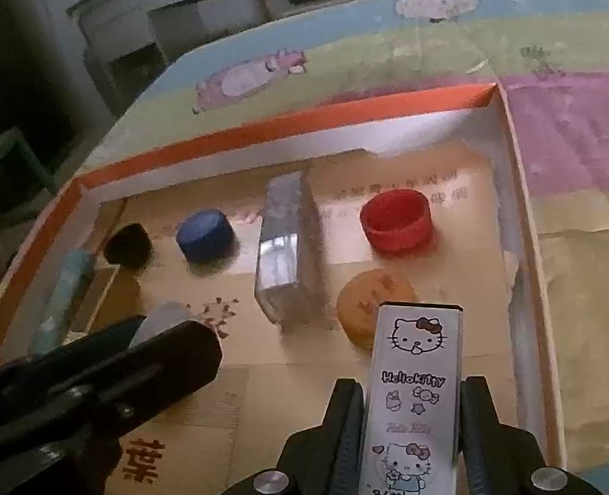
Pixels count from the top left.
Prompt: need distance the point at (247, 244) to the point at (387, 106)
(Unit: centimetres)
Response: Around 10.2 centimetres.

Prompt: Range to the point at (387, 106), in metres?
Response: Estimated at 0.236 metres.

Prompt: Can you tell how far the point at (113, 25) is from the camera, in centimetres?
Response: I'd say 168.9 centimetres.

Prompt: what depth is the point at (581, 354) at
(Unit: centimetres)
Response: The camera is 13.8 centimetres from the point at (581, 354).

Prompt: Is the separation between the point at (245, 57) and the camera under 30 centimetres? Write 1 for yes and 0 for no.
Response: 0

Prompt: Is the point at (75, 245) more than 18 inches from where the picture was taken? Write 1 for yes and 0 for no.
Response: 0

